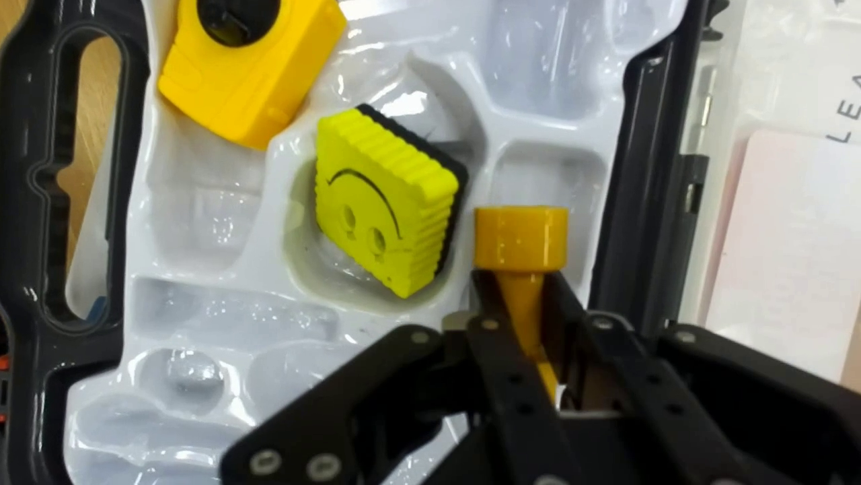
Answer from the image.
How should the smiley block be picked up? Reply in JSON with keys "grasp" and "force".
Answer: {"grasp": "pinch two opposite sides", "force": "gentle"}
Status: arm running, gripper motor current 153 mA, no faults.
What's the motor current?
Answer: 153 mA
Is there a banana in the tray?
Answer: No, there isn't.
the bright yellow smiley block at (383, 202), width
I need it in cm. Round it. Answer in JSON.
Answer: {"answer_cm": 5}
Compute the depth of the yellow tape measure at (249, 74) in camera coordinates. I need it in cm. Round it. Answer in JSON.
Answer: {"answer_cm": 16}
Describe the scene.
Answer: A black gripper reaches into an open dark case with a glossy white moulded tray. Its jaws are around an orange-yellow tool-like object, with a yellow smiley block and a yellow item with a black disc nearby. Many of the tray's compartments are empty.
